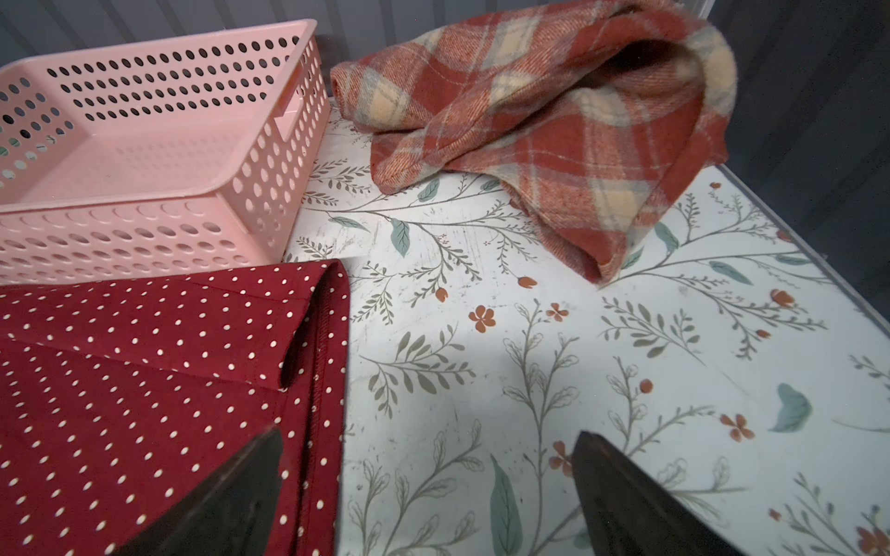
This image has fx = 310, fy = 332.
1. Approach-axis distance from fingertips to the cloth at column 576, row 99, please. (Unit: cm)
20.7 centimetres
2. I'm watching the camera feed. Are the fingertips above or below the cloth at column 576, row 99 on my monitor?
below
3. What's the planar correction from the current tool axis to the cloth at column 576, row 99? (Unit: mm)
107 millimetres to the right and 93 millimetres up
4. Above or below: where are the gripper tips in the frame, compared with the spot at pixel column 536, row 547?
above
